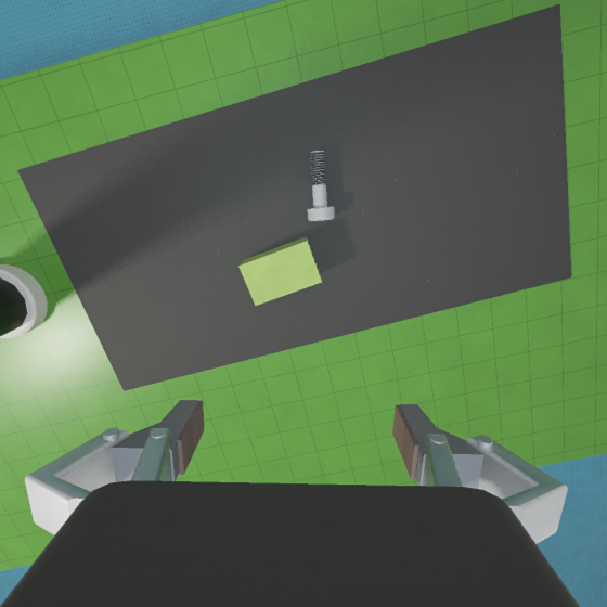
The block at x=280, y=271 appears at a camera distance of 38.3 centimetres.
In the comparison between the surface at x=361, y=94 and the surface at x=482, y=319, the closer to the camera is the surface at x=361, y=94.
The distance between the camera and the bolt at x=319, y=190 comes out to 37.7 centimetres.
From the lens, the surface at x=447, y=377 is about 47.4 centimetres away.
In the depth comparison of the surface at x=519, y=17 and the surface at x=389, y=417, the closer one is the surface at x=519, y=17.
